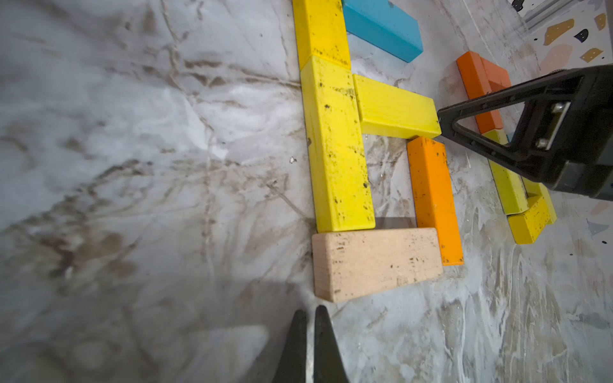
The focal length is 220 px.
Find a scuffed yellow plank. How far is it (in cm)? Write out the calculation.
Position in the image: (339, 174)
Edge pixels: (324, 59), (347, 230)
Size in the image = sqrt((347 - 324)**2 + (230 - 59)**2) = 173 px
True size ~ 8.8 cm
Distance from the camera = focal length * true size / size in the image = 220 * 8.8 / 173 = 11.2 cm
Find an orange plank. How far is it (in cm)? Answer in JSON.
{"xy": [431, 180], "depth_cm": 15.2}
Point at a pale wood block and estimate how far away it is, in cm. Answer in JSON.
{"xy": [365, 262], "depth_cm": 10.6}
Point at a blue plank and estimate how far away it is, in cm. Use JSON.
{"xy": [377, 21], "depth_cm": 15.7}
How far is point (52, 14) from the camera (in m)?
0.076
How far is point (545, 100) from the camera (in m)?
0.143
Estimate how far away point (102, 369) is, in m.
0.065
